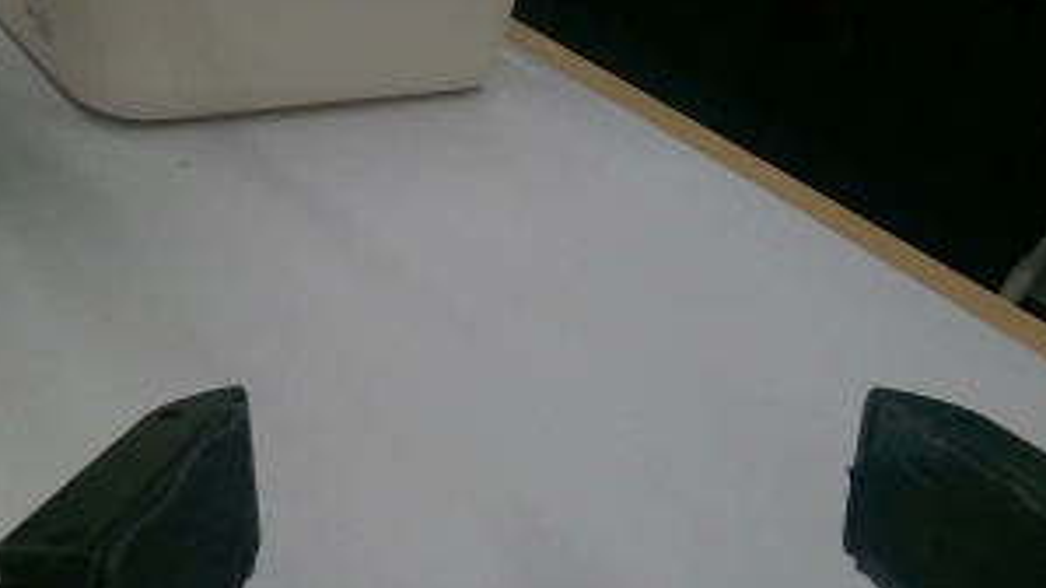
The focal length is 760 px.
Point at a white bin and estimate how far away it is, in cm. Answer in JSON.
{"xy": [173, 36], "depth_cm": 31.2}
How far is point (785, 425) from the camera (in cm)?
27.9
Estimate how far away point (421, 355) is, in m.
0.260
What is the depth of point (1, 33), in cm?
36.9
